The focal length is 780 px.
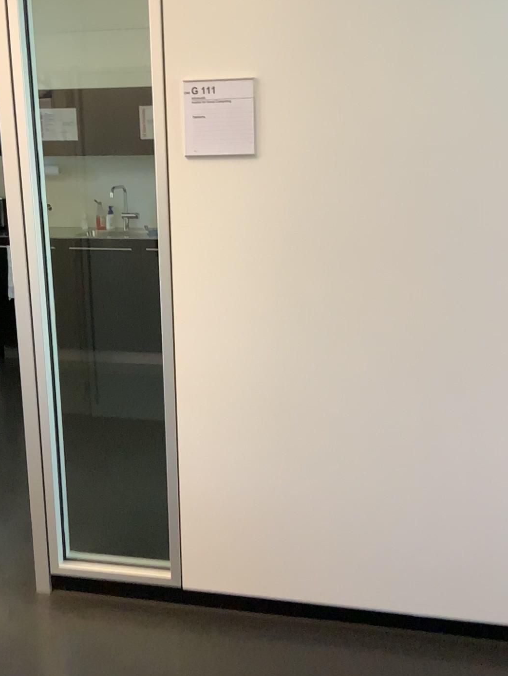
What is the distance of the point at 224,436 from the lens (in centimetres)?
248

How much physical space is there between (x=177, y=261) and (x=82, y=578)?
1.17m

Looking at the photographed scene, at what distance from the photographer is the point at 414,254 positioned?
2226 millimetres

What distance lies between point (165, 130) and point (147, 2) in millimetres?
357

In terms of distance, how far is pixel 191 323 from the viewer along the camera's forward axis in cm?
241

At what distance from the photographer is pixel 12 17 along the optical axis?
2.23 m

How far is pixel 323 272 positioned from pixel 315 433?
502 mm

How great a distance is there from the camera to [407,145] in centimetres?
215

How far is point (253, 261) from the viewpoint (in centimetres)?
232

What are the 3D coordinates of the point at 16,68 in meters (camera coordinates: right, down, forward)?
(-0.70, -0.80, 2.25)

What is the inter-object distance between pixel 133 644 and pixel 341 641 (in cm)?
64

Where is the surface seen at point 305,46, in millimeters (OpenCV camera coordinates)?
(141, -807, 2131)

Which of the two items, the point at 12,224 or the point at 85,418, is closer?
the point at 12,224

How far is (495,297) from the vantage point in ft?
7.27

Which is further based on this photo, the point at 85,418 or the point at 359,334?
the point at 85,418

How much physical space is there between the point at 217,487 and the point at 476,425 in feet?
2.72

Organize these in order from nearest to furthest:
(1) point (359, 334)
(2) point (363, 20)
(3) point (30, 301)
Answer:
1. (2) point (363, 20)
2. (1) point (359, 334)
3. (3) point (30, 301)

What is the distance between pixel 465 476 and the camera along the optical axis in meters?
2.37

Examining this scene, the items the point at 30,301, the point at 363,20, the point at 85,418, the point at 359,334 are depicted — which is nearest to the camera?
the point at 363,20

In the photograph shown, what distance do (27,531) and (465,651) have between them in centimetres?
163

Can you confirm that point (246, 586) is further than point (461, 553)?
Yes

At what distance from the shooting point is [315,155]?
7.23ft

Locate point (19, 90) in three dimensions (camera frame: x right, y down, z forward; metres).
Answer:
(-0.69, -0.73, 2.26)
